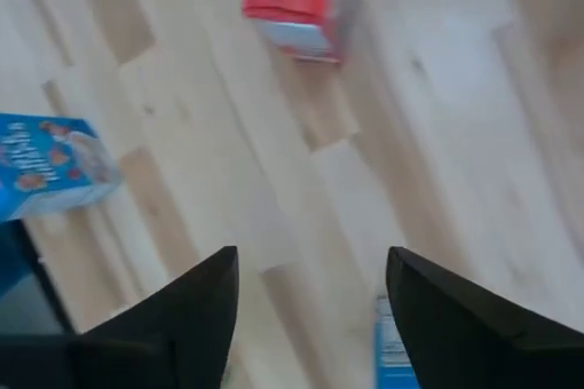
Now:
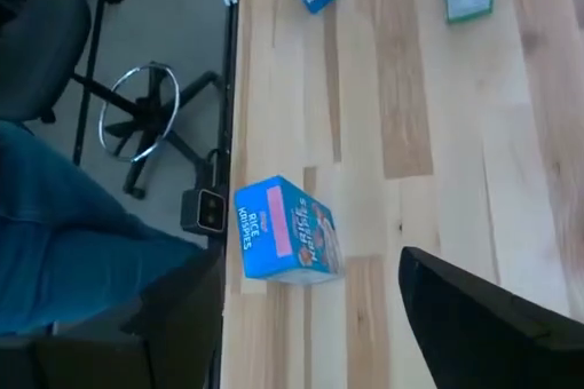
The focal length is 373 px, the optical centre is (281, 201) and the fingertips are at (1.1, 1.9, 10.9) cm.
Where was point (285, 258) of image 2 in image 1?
out of view
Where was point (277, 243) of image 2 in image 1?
out of view
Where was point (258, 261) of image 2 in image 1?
out of view
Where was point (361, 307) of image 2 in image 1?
[150, 200]
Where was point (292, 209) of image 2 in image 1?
out of view
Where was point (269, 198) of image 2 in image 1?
out of view
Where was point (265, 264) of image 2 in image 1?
out of view
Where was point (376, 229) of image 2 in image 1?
[130, 120]
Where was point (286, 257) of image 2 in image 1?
out of view
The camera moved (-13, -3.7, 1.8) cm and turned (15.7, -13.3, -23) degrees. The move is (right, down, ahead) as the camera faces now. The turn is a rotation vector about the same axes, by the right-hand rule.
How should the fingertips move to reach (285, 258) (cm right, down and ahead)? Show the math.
In image 1: out of view, so can't triangulate
Estimated depth ≈ 26.8 cm
Right of the camera = (x − centre x) × depth / focal length = (285 − 281) × 26.8 / 373 = 0.3 cm
Down from the camera = (y − centre y) × depth / focal length = (258 − 201) × 26.8 / 373 = 4.1 cm
From the fingertips = (right, down, depth) − fingertips = (0.3, 4.1, 26.8) − (1.1, 1.9, 10.9) = (-0.8, 2.2, 15.9) cm
Is that point where the fingertips would close? no
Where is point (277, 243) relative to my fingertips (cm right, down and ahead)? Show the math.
In image 1: out of view, so can't triangulate
Estimated depth ≈ 27.3 cm
Right of the camera = (x − centre x) × depth / focal length = (277 − 281) × 27.3 / 373 = -0.3 cm
Down from the camera = (y − centre y) × depth / focal length = (243 − 201) × 27.3 / 373 = 3.1 cm
From the fingertips = (right, down, depth) − fingertips = (-0.3, 3.1, 27.3) − (1.1, 1.9, 10.9) = (-1.4, 1.2, 16.4) cm
Is that point where the fingertips would close? no
